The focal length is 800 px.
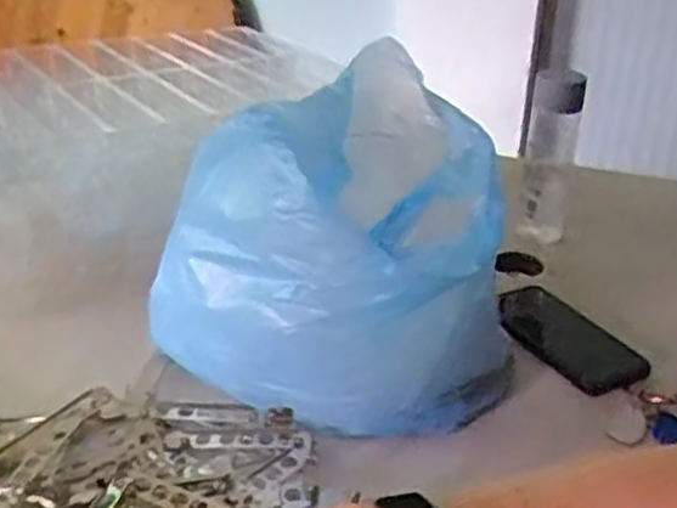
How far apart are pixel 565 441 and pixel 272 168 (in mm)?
343

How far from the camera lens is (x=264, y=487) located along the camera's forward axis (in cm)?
56.4

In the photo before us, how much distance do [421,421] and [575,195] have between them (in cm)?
41.0

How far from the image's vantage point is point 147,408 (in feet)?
2.11

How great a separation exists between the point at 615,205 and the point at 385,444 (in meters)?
0.49

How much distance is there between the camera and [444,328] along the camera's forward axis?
1.901ft

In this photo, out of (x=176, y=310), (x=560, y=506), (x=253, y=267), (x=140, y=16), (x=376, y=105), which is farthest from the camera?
(x=140, y=16)

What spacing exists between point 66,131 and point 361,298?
343mm

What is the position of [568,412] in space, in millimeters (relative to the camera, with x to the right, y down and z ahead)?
(192, 133, 665)

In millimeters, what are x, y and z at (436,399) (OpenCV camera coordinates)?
(77, 114, 626)

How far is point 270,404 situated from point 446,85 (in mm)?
1389

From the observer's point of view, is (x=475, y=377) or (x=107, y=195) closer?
(x=475, y=377)

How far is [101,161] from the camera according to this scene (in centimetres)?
73.9

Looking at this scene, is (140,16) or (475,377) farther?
(140,16)

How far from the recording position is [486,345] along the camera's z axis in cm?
63.8

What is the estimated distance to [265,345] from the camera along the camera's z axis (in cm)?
56.6

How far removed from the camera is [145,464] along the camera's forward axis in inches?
22.93

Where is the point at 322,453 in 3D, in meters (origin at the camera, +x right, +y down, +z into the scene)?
(-0.012, 0.151, 0.604)

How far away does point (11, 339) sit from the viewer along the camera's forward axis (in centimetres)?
74.7

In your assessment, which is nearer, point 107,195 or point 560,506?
point 560,506

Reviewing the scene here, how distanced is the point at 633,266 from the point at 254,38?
580 mm

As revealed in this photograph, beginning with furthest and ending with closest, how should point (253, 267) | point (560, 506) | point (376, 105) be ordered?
point (376, 105) > point (253, 267) > point (560, 506)

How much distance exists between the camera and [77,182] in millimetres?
737
